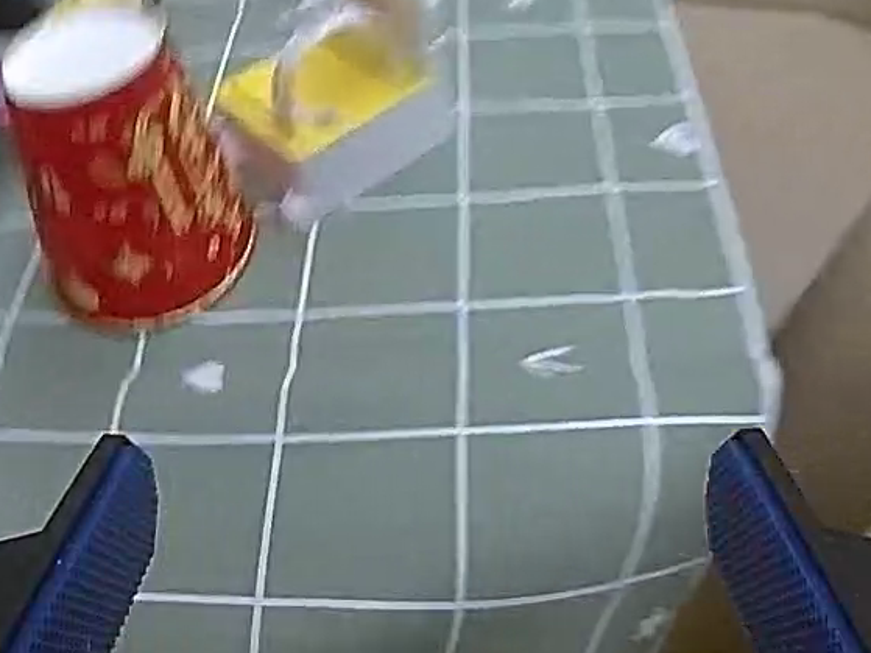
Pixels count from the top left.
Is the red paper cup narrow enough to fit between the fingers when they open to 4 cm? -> no
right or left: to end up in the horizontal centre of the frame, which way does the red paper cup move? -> right
